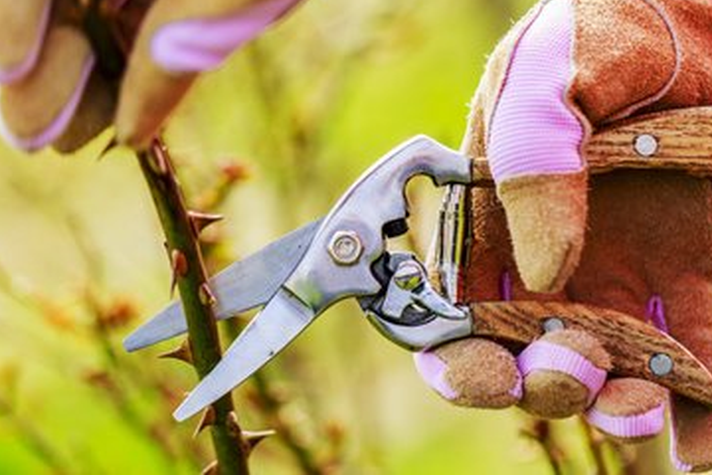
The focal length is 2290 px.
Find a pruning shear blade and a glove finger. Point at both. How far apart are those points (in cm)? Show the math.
Pruning shear blade: at (234, 287), depth: about 66.9 cm
Glove finger: at (538, 147), depth: about 62.3 cm
Difference across the image: about 9.6 cm
Depth difference = 66.9 - 62.3 = 4.6 cm
Distance = sqrt(difference across the image^2 + depth difference^2) = sqrt(9.6^2 + 4.6^2) = 10.6 cm
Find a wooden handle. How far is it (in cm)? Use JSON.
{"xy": [701, 151], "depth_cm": 65.7}
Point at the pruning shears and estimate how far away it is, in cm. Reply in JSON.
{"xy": [434, 291], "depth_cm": 66.2}
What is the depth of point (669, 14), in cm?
66.1
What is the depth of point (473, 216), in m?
0.68
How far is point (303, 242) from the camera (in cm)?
67.0
